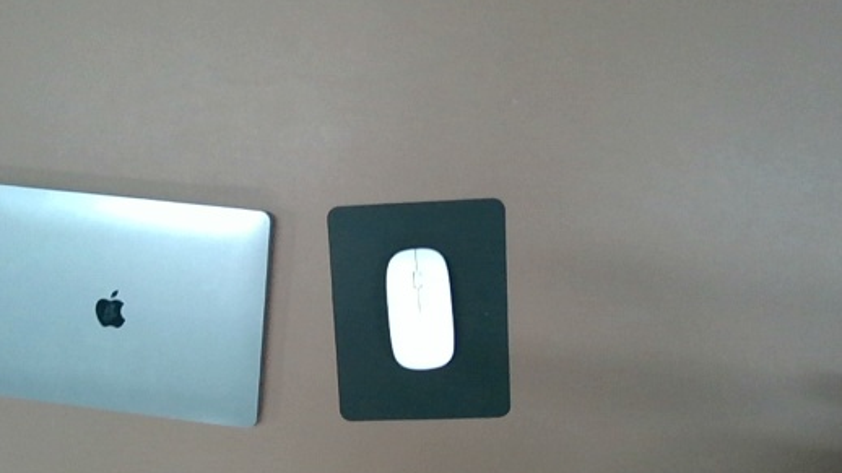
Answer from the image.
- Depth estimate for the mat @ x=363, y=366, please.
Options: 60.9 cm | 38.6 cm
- 60.9 cm
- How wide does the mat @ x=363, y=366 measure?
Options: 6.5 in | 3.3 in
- 6.5 in
